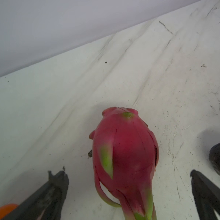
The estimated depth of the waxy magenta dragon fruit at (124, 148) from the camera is 14.2cm.
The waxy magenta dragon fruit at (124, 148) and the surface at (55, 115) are 18.5cm apart.
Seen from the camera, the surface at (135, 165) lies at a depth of 13.8cm.
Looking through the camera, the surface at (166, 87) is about 25.5cm away.
